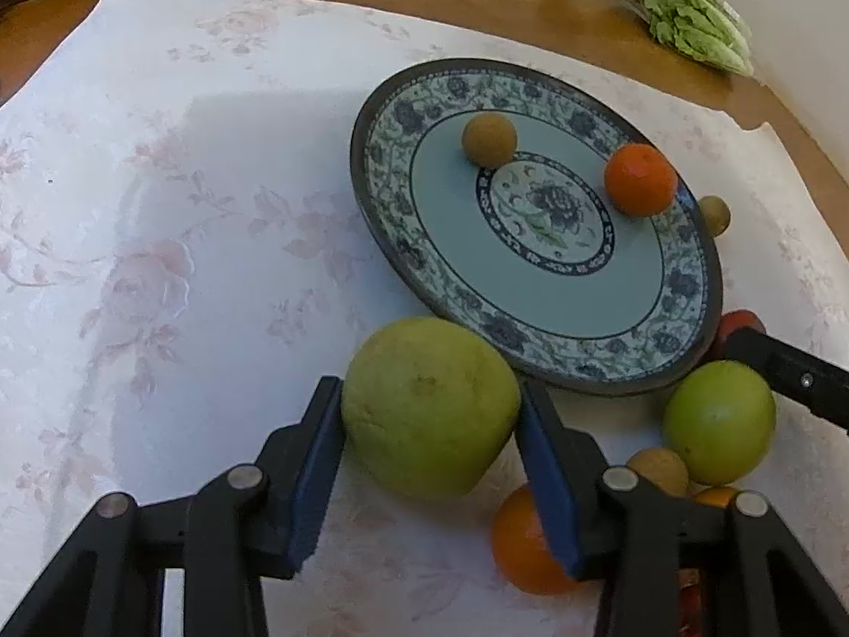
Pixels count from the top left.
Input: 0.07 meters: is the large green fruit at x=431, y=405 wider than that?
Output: no
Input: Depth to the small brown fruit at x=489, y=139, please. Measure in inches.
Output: 7.1
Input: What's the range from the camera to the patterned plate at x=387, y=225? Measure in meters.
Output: 0.150
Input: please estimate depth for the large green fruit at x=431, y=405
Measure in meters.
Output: 0.094
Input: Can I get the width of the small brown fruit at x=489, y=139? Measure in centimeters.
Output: 2.3
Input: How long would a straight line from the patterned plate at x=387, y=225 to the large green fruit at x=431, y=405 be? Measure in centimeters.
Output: 7.2
